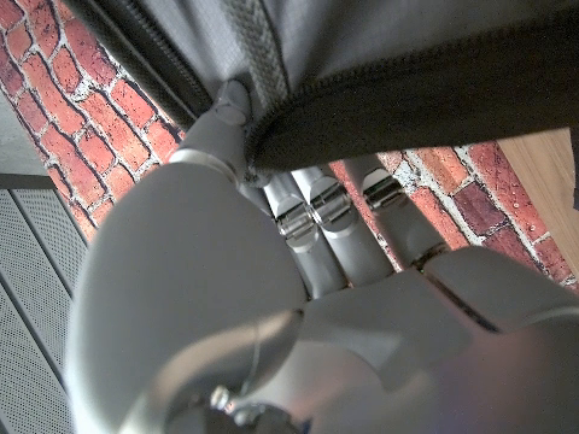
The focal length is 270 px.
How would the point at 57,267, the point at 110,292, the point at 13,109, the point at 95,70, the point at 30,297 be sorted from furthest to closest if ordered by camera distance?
1. the point at 57,267
2. the point at 30,297
3. the point at 13,109
4. the point at 95,70
5. the point at 110,292

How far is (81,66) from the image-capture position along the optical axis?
575 mm

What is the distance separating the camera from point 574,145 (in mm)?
313

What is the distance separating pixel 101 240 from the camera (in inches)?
1.97

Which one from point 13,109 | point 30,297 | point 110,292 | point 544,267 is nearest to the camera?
point 110,292

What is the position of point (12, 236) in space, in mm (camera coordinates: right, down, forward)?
(-1151, 78, 1157)

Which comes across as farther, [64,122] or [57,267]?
[57,267]

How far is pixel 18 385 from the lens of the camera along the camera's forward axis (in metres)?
0.932

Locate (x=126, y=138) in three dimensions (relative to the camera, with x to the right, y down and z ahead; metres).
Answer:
(-0.349, -0.155, 0.592)

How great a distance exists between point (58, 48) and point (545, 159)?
2.998ft

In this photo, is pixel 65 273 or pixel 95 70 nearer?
pixel 95 70

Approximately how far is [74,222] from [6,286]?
42.2 cm

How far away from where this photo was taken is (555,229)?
435 millimetres

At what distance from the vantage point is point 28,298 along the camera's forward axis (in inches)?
42.71

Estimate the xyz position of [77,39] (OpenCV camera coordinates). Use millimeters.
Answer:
(-430, -333, 571)

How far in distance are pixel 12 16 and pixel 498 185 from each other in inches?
41.68

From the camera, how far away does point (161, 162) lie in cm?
58.7

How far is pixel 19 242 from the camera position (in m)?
1.165

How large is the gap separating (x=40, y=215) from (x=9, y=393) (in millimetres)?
712

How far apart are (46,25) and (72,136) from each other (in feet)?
0.712

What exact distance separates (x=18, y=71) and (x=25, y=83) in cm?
3.1

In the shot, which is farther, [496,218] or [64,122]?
[64,122]

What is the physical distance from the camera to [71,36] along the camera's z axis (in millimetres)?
576
